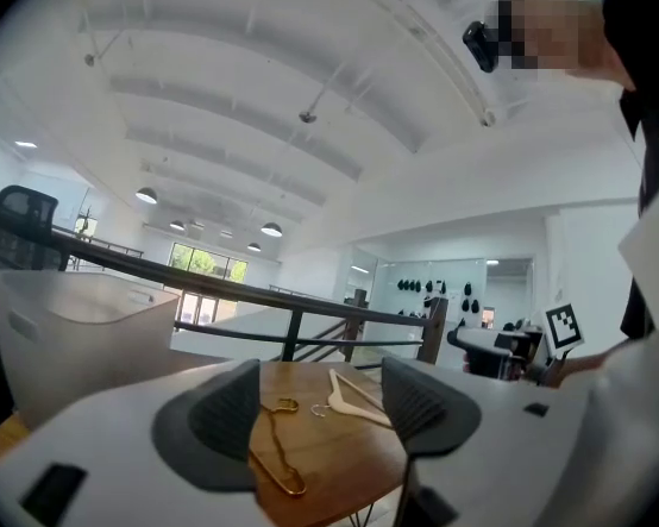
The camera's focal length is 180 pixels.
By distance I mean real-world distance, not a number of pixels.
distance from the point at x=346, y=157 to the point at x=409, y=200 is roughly 5.6 feet
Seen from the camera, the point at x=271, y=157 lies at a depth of 11.9 feet.
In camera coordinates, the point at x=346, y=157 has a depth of 11.1 feet.
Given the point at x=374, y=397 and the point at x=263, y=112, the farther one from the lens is the point at x=263, y=112.
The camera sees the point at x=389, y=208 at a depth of 9.3 feet.
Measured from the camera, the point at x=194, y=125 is 8.7 feet away.
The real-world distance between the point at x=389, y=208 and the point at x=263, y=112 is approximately 9.1 feet.
